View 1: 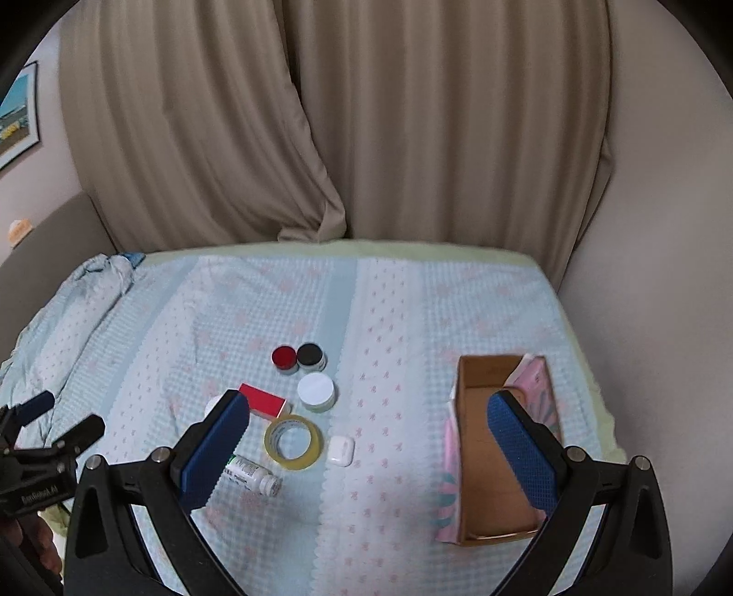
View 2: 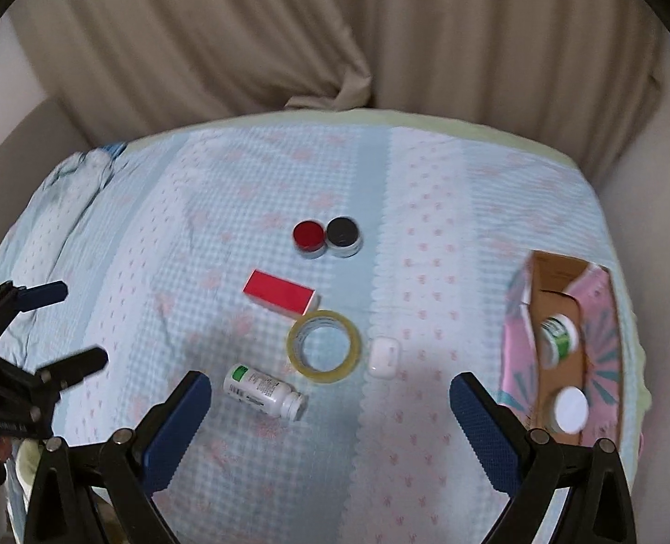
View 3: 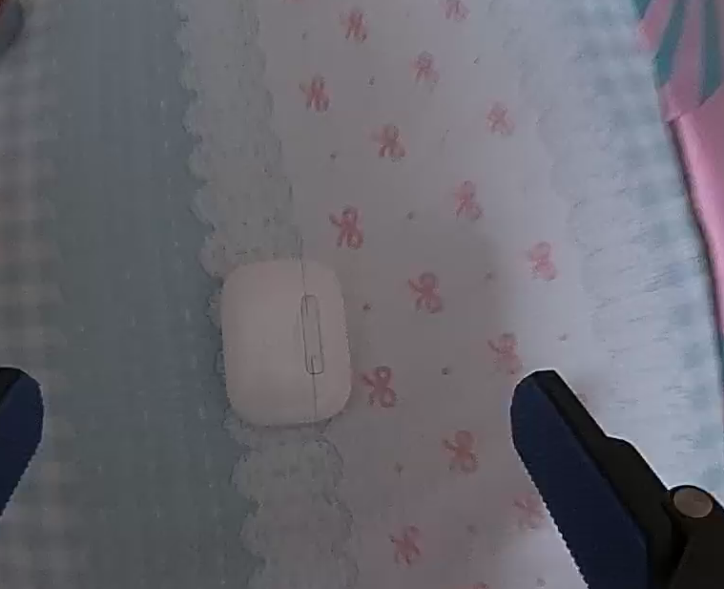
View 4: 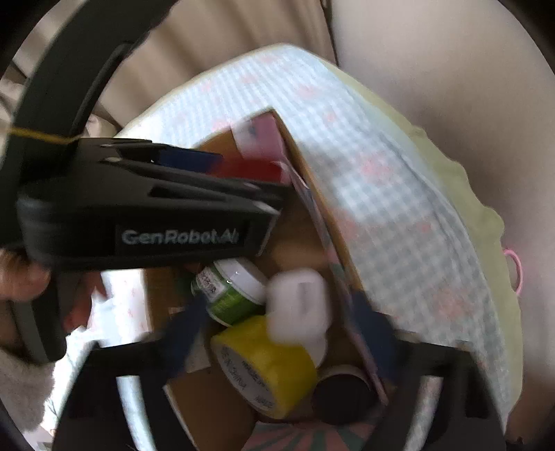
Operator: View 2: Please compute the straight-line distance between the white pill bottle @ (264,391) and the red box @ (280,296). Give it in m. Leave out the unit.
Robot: 0.138
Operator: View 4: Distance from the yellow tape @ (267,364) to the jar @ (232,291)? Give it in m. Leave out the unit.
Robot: 0.067
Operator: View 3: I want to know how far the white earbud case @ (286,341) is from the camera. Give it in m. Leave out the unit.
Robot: 0.207
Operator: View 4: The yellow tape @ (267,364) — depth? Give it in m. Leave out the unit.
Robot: 0.130
